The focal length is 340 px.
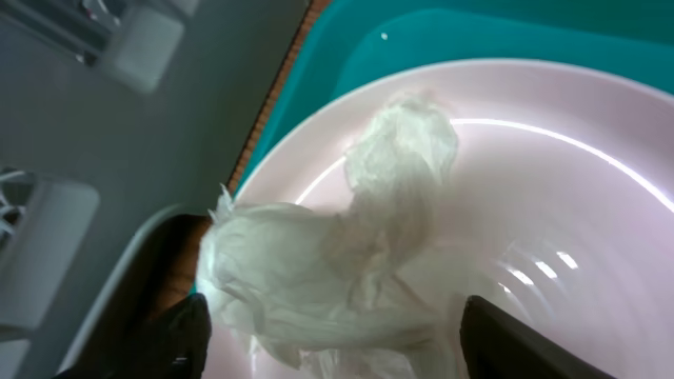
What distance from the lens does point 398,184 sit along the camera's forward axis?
0.126 m

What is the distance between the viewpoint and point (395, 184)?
12.5 cm

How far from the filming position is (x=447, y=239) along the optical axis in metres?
0.122

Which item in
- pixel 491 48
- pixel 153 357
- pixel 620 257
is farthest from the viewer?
pixel 491 48

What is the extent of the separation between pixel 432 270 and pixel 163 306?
0.123m

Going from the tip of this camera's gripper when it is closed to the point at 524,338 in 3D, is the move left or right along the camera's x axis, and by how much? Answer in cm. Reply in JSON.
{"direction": "right", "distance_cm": 3.8}

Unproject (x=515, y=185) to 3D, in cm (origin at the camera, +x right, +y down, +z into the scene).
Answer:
(6.3, -0.1, 11.9)

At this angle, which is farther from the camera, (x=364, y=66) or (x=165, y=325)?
(x=364, y=66)

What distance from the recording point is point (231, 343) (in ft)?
0.423

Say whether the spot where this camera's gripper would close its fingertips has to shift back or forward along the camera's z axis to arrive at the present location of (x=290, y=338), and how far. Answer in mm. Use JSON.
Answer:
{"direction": "forward", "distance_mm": 20}

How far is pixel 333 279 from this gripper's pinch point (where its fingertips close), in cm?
2.3

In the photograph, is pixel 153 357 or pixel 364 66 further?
pixel 364 66

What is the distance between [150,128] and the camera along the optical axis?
11.8 cm

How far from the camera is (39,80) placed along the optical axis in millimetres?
90

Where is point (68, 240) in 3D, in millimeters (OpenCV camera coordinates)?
(-86, 17, 110)

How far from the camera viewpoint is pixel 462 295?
114 mm

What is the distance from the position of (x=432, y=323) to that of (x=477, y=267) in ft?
0.082

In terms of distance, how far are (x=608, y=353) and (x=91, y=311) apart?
6.83 inches

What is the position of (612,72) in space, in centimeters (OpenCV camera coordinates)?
(9.9, -4.1, 12.1)

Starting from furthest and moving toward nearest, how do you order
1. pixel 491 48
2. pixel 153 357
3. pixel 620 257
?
pixel 491 48 > pixel 620 257 > pixel 153 357

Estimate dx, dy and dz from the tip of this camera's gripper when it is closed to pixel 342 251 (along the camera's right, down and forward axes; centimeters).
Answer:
(0.3, -1.3, 2.6)

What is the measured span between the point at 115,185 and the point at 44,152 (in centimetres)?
2.3

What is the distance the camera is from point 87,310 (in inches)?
4.83

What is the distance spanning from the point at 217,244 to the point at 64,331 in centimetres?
6.0

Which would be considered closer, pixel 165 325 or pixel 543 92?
pixel 165 325

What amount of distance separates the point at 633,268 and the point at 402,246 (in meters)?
0.070

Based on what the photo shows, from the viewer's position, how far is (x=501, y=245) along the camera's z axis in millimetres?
118
